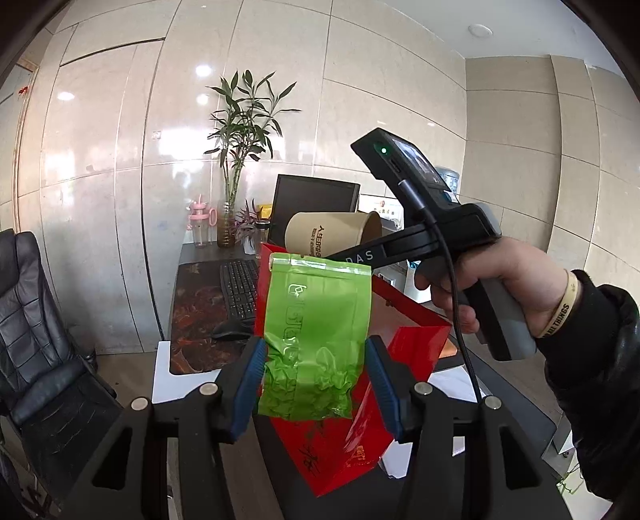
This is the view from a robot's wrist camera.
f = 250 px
Question: So how far is the open red gift bag at column 416, row 352 from the bamboo plant at column 236, row 159?
A: 1.297m
B: 2.698m
C: 0.299m
D: 0.623m
Answer: A

Question: Check: the green foil pouch at column 315, row 332 nearer than 0.05m to camera?
A: No
B: Yes
Answer: A

Question: please estimate depth for the open red gift bag at column 416, row 352
A: 0.188m
B: 0.358m
Answer: A

Question: Tell me the distance from the viewpoint to point column 339, row 393.
A: 0.182m
B: 0.108m
C: 0.304m
D: 0.065m
Answer: B

Question: At what distance from the camera does point column 492, row 181 appear?
A: 1.721m
B: 0.960m
Answer: A

Question: Which sits closer to the camera, the held cup at column 331, row 239 or the bamboo plant at column 236, row 159, in this frame?
A: the bamboo plant
B: the held cup
Answer: B

